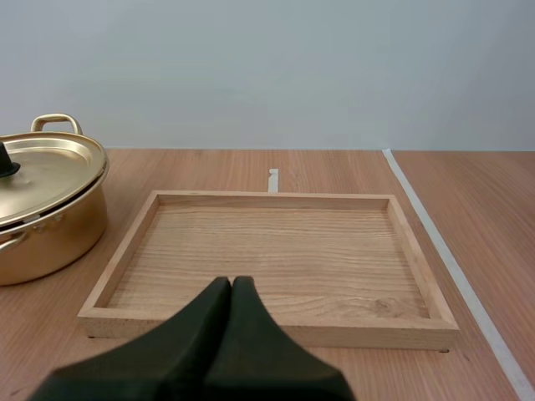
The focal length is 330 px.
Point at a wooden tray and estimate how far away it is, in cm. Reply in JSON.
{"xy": [337, 265], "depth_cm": 28.2}
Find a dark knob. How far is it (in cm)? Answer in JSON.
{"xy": [10, 167], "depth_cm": 27.7}
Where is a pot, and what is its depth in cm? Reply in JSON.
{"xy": [53, 171], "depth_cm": 28.8}
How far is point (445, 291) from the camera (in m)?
0.267
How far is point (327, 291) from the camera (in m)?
0.259
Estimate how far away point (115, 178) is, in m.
0.419
